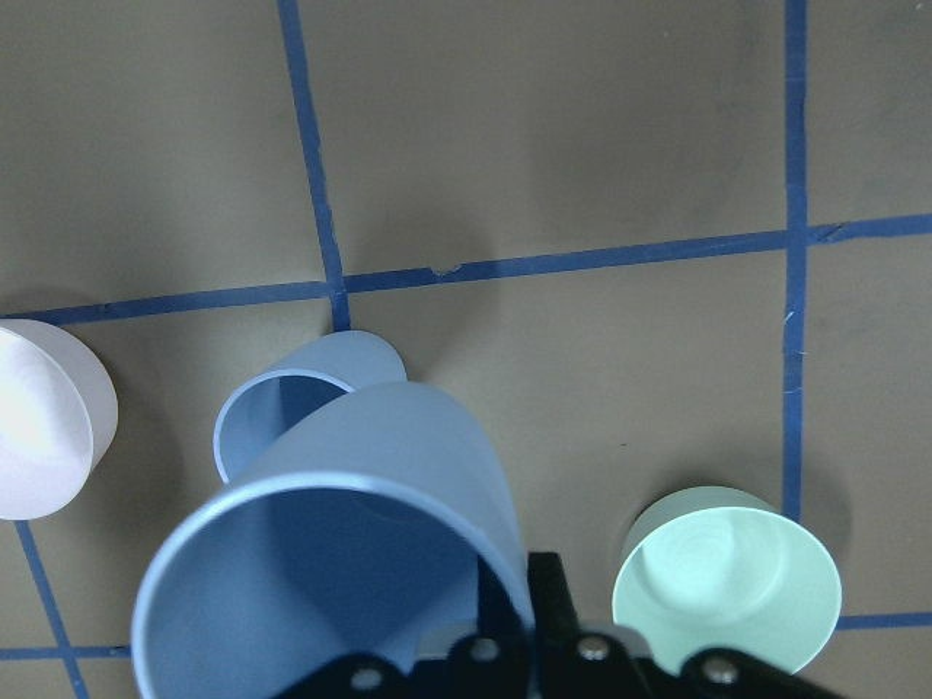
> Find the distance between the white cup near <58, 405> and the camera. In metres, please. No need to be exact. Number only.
0.41
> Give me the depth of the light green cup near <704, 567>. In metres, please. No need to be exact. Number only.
0.41
